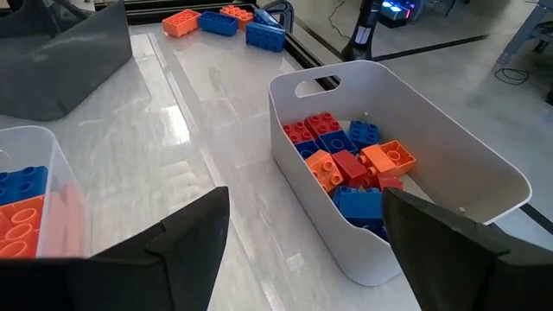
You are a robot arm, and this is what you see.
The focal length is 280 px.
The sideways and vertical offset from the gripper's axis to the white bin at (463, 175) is 0.16 m to the right and 0.05 m down.
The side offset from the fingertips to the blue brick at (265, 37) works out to 0.03 m to the left.
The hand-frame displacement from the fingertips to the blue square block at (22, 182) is 0.20 m to the left, 0.04 m down and 0.09 m forward.
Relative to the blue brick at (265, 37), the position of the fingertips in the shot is lower.
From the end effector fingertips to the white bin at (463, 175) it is 0.21 m.
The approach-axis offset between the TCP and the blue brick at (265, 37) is 0.40 m.
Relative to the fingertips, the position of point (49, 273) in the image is lower.
